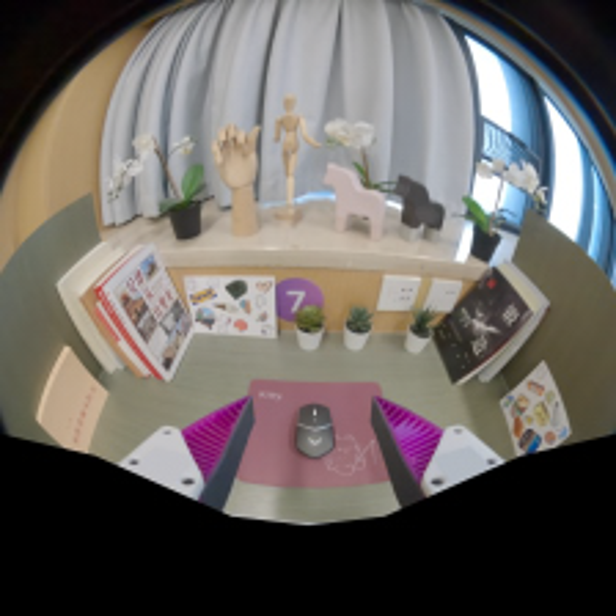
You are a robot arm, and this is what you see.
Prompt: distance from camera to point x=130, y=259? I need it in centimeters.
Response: Maybe 36.7 cm.

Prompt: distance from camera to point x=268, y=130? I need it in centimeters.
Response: Maybe 57.5 cm.

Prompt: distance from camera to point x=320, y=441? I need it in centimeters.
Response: Maybe 33.1 cm.

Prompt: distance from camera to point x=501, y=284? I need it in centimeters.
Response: Maybe 40.6 cm.

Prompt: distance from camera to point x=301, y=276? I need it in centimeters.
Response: Maybe 49.2 cm.

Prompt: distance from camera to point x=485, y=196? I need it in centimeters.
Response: Maybe 86.8 cm.

